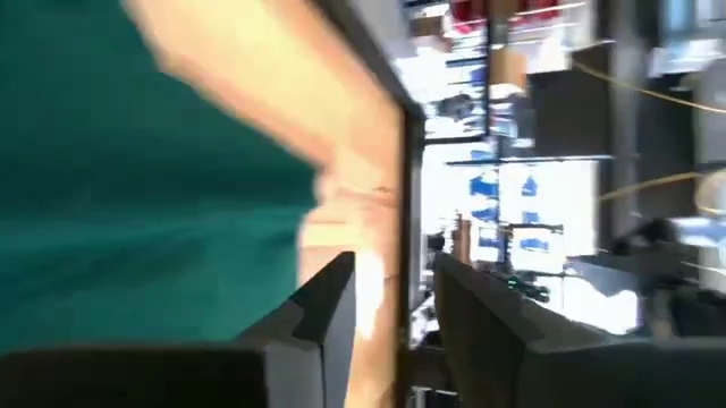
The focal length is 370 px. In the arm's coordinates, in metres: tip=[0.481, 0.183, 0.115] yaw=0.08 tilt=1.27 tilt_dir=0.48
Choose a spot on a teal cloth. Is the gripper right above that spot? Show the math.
Teal cloth: pixel (135, 204)
Going straight down, the gripper lands at: (132, 260)
Error right in the picture: about 0.001 m
Error up in the picture: about 0.022 m
Picture right, in the arm's axes = (cos(yaw), sin(yaw)) = (cos(0.08), sin(0.08)) = (0.997, 0.080)
Picture up, in the arm's axes = (-sin(yaw), cos(yaw)) = (-0.080, 0.997)
Move = error right * picture right + error up * picture up = 0.001 * (0.997, 0.080) + 0.022 * (-0.080, 0.997) = (-0.001, 0.022) m
New position = tip + move = (0.481, 0.183) + (-0.001, 0.022) = (0.480, 0.205) m
Distance to move = sqrt((-0.001)^2 + 0.022^2) = 0.022 m
Lined up (within 0.02 m)? 0.022 >= 0.02, so no
